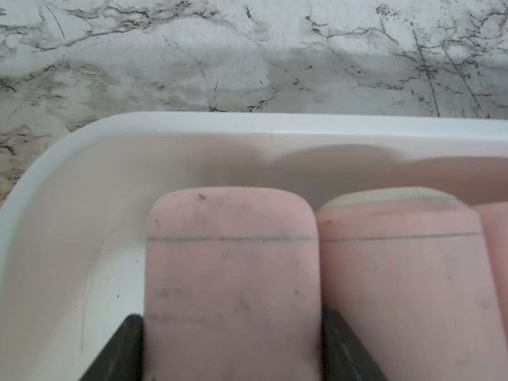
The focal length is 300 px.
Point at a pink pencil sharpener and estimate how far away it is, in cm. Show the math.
Pixel: (231, 274)
Opposite edges: (143, 314), (321, 314)
Apparent size = 321 - 143 = 178 px
Real size ≈ 5.1 cm
Depth = focal length × real size / apparent size = 300 × 5.1 / 178 = 8.6 cm
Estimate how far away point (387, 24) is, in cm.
21.6
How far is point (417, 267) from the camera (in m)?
0.091
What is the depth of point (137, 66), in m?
0.201
